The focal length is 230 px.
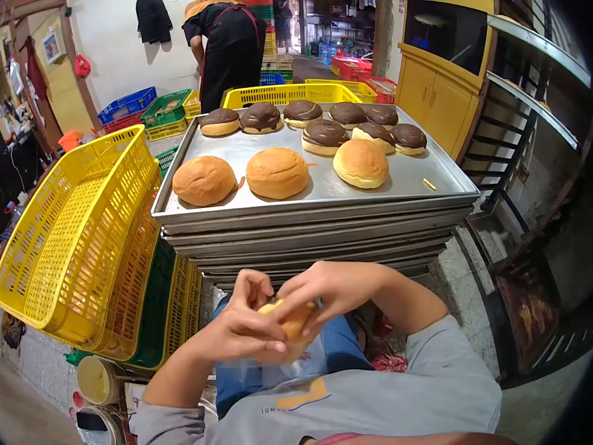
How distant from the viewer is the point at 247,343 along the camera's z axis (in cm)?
21.1

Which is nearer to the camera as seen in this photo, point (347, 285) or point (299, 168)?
point (347, 285)

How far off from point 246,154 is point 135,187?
0.309 meters

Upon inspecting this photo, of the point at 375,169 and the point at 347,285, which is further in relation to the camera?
the point at 375,169

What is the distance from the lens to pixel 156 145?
1820 millimetres

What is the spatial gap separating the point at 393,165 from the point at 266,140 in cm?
31.7

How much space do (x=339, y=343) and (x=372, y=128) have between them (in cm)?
49.7

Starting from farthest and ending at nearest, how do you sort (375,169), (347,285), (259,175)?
(375,169)
(259,175)
(347,285)

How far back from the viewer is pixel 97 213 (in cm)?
31.9

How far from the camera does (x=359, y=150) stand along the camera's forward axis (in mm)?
409

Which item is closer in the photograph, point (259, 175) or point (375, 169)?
point (259, 175)

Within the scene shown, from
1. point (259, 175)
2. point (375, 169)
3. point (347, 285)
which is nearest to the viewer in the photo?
point (347, 285)

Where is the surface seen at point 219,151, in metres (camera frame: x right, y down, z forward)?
(-0.180, -0.171, 0.505)

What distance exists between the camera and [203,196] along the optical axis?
14.27 inches

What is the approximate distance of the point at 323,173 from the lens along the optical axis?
45.9cm

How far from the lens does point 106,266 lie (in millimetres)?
349

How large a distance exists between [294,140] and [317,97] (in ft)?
2.330

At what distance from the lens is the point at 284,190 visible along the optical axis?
38.0 centimetres

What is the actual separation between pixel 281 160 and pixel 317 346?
37.1 centimetres

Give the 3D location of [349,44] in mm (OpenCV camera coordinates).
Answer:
(1239, -3702, 3625)

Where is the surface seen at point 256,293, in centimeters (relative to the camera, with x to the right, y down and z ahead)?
(-4.5, 8.3, 25.4)

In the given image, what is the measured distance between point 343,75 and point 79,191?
3.122 metres

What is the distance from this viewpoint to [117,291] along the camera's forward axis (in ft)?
1.202
